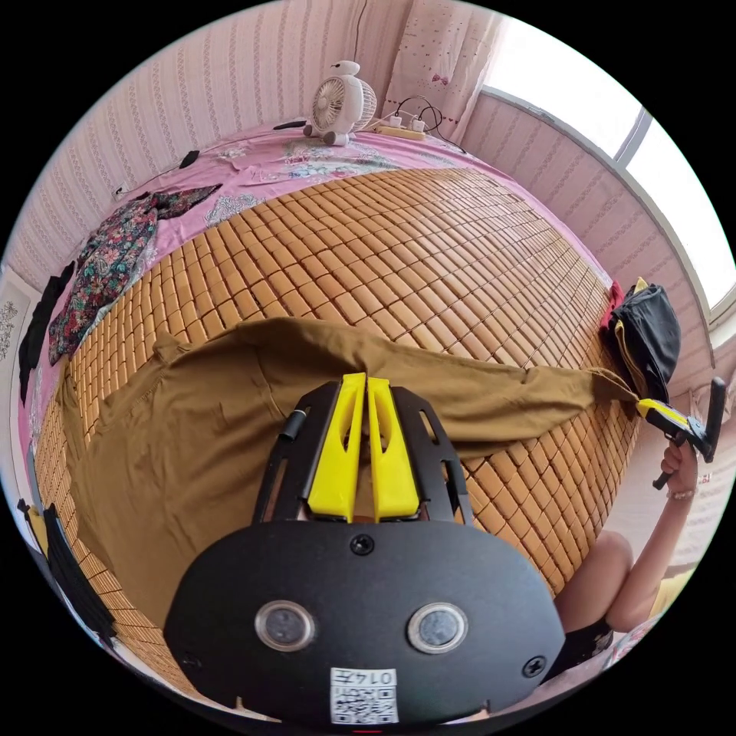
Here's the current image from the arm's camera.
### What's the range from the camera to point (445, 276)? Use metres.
0.253 m.

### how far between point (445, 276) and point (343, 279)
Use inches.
5.2 in.

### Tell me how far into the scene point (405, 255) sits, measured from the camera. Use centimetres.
25.7 cm.

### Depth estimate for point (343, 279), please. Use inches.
9.2 in.

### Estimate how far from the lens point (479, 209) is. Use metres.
0.332 m.

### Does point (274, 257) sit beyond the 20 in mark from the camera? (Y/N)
N.

